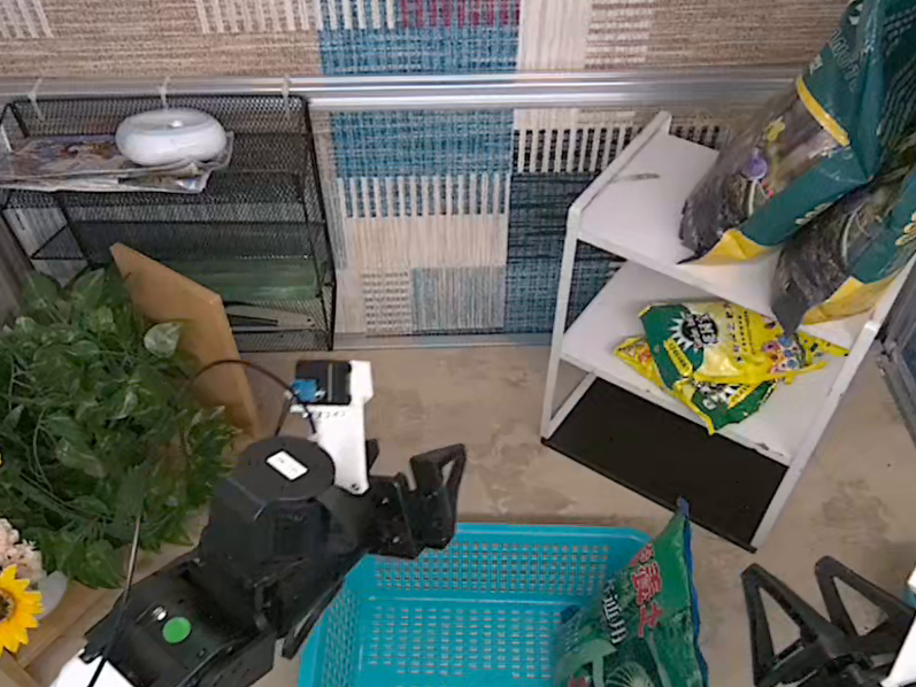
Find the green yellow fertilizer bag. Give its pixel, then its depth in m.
(722, 362), 0.898 m
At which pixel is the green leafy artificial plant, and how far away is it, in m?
(86, 408), 0.827 m
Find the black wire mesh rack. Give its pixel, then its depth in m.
(254, 234), 1.128 m
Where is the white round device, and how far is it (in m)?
(166, 134), 0.904 m
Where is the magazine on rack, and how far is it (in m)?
(87, 161), 0.912 m
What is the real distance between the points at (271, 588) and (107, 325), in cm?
48.6
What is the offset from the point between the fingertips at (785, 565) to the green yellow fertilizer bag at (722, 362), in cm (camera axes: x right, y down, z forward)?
4.2, -16.4, 27.6
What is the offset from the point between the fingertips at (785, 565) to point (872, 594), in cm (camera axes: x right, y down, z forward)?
5.8, 1.9, -1.0
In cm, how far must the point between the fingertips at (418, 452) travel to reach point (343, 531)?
13.5
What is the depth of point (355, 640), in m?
0.930
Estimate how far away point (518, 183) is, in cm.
108.1
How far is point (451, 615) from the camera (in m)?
0.966
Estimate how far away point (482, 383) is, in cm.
118.8
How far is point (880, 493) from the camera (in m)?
1.060
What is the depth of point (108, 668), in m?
0.472
